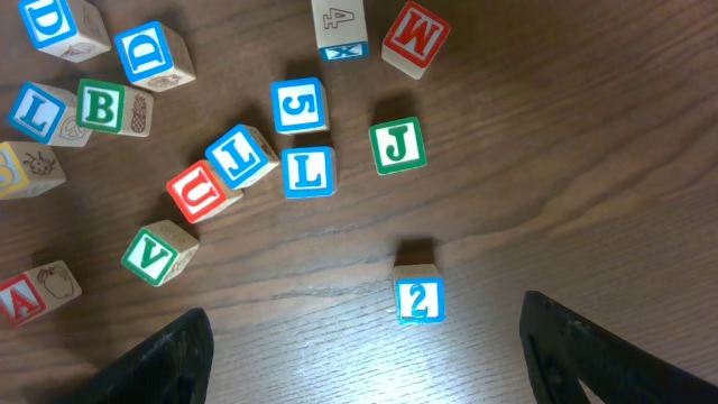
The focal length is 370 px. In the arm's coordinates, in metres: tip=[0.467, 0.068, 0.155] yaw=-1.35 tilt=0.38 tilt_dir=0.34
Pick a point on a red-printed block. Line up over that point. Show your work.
Red-printed block: pixel (20, 301)
Where the gripper would land: (367, 239)
Gap right in the image ≈ -0.229 m
Gap up in the image ≈ -0.041 m
Image right, in the arm's axes = (cos(yaw), sin(yaw)) = (cos(-1.35), sin(-1.35)) = (0.219, -0.976)
Image up, in the arm's axes = (-sin(yaw), cos(yaw)) = (0.976, 0.219)
Move = gap right × image right + gap up × image up = -0.229 × (0.219, -0.976) + (-0.041) × (0.976, 0.219) = (-0.090, 0.215) m
Goal = tip + move = (0.467, 0.068) + (-0.090, 0.215) = (0.377, 0.283) m
Distance to move = √((-0.090)² + 0.215²) = 0.233 m
Lined up to begin with (within 0.02 m)? 0.233 ≥ 0.02, so no
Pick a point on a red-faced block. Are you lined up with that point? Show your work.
Red-faced block: pixel (200, 192)
Where the gripper would land: (367, 239)
Gap right in the image ≈ -0.103 m
Gap up in the image ≈ 0.032 m
Image right, in the arm's axes = (cos(yaw), sin(yaw)) = (cos(-1.35), sin(-1.35)) = (0.219, -0.976)
Image up, in the arm's axes = (-sin(yaw), cos(yaw)) = (0.976, 0.219)
Move = gap right × image right + gap up × image up = -0.103 × (0.219, -0.976) + 0.032 × (0.976, 0.219) = (0.009, 0.108) m
Goal = tip + move = (0.467, 0.068) + (0.009, 0.108) = (0.476, 0.176) m
Distance to move = √(0.009² + 0.108²) = 0.108 m
Lined up (within 0.02 m)? 0.108 ≥ 0.02, so no
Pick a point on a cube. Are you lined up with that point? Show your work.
Cube: pixel (63, 21)
Where the gripper would land: (367, 239)
Gap right in the image ≈ -0.185 m
Gap up in the image ≈ 0.136 m
Image right, in the arm's axes = (cos(yaw), sin(yaw)) = (cos(-1.35), sin(-1.35)) = (0.219, -0.976)
Image up, in the arm's axes = (-sin(yaw), cos(yaw)) = (0.976, 0.219)
Move = gap right × image right + gap up × image up = -0.185 × (0.219, -0.976) + 0.136 × (0.976, 0.219) = (0.092, 0.210) m
Goal = tip + move = (0.467, 0.068) + (0.092, 0.210) = (0.559, 0.278) m
Distance to move = √(0.092² + 0.210²) = 0.229 m
Lined up (within 0.02 m)? 0.229 ≥ 0.02, so no
